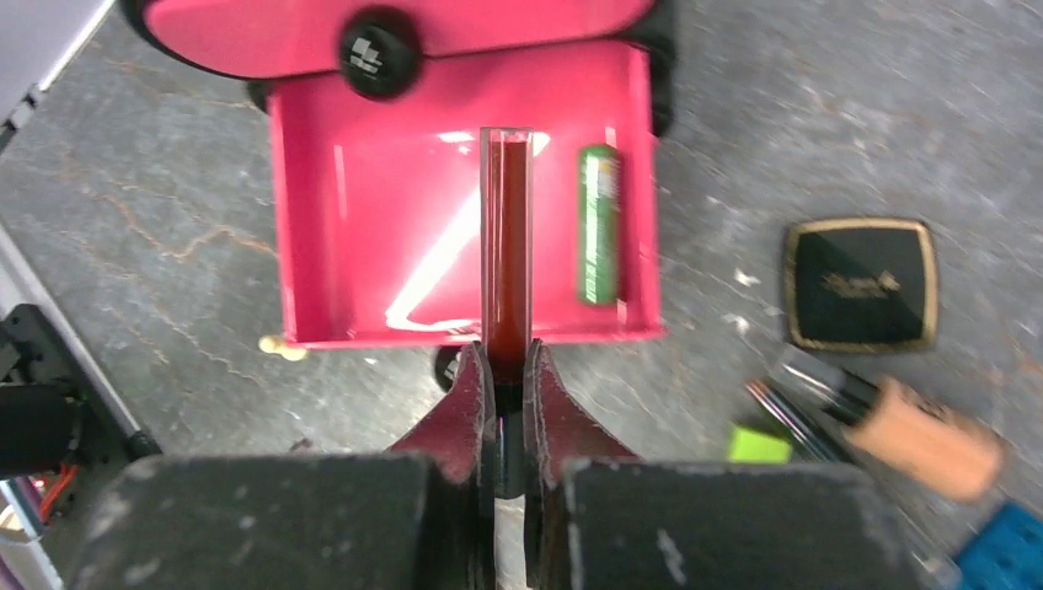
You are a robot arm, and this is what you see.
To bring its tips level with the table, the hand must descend 160 mm.
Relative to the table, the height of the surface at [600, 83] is 80 mm.
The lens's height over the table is 305 mm.
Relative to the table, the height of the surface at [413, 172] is 71 mm.
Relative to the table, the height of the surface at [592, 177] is 85 mm.
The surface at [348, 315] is 65 mm above the table.
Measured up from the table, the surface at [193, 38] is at 158 mm.
